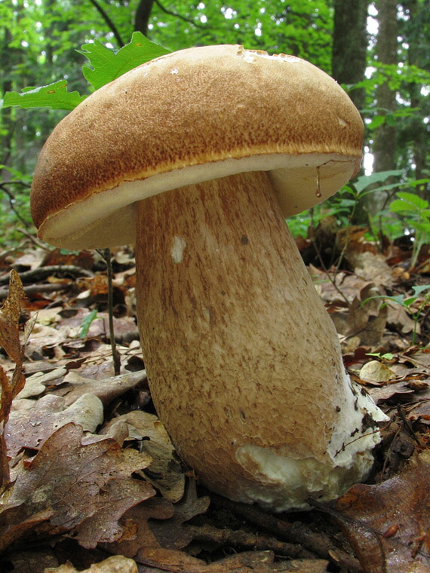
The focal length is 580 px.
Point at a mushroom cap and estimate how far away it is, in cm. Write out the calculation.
Pixel: (194, 140)
Edge pixels: (33, 179), (350, 102)
Size in the image = sqrt((350 - 33)**2 + (179 - 102)**2) = 326 px
Physical size ~ 10.3 cm
Distance = focal length * physical size / size in the image = 580 * 10.3 / 326 = 18.3 cm
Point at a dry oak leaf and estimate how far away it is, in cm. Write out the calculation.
Pixel: (223, 565)
Edge pixels: (136, 559), (326, 566)
Size in the image = sqrt((326 - 136)**2 + (566 - 559)**2) = 190 px
Physical size ~ 6.1 cm
Distance = focal length * physical size / size in the image = 580 * 6.1 / 190 = 18.6 cm
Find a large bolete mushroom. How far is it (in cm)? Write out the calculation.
Pixel: (224, 260)
Edge pixels: (164, 56), (296, 505)
Size in the image = sqrt((296 - 164)**2 + (505 - 56)**2) = 468 px
Physical size ~ 16.9 cm
Distance = focal length * physical size / size in the image = 580 * 16.9 / 468 = 20.9 cm
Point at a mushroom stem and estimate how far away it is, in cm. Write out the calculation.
Pixel: (244, 346)
Edge pixels: (183, 188), (303, 504)
Size in the image = sqrt((303 - 183)**2 + (504 - 188)**2) = 338 px
Physical size ~ 12.5 cm
Distance = focal length * physical size / size in the image = 580 * 12.5 / 338 = 21.4 cm
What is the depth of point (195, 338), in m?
0.211
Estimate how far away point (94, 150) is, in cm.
17.8
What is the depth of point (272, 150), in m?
0.177
